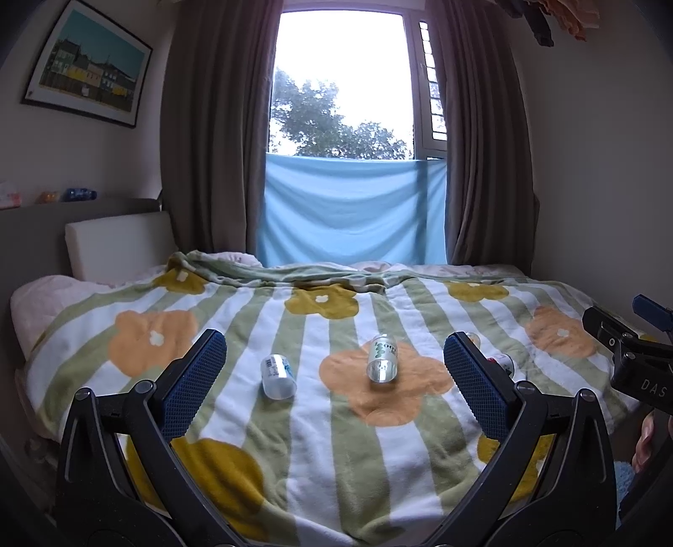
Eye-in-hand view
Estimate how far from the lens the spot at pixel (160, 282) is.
Approximately 2.5 feet.
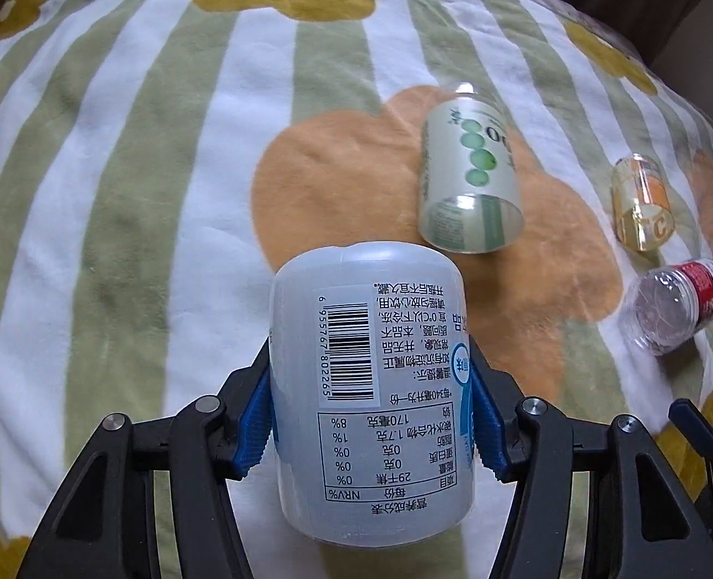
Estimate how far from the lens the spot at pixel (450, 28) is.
Approximately 1.0 feet.
